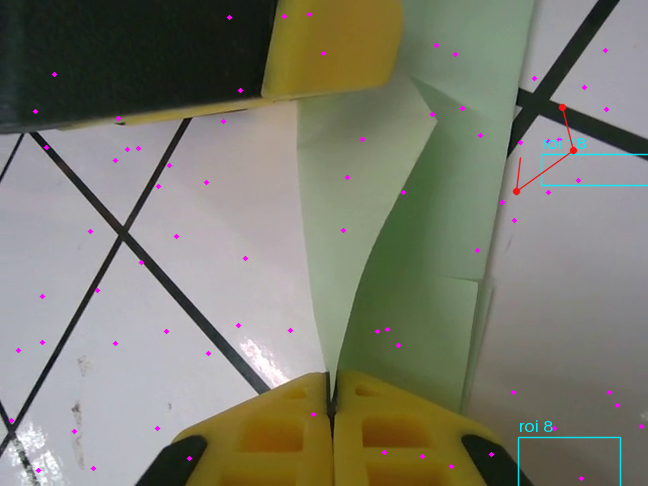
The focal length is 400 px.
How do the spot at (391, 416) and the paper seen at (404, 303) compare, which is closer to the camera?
the spot at (391, 416)
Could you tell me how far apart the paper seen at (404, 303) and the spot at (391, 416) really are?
about 1.3in
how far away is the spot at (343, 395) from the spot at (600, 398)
about 2.0in
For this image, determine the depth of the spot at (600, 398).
about 3.1in
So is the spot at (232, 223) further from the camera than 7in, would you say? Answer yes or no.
no
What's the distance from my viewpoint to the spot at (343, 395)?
about 3.0in
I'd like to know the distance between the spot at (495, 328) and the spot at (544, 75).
about 2.3in
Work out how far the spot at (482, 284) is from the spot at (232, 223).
about 3.0in
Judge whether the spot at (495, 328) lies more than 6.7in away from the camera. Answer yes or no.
no
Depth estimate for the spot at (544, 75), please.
about 3.6in
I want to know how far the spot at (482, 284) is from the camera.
about 3.6in
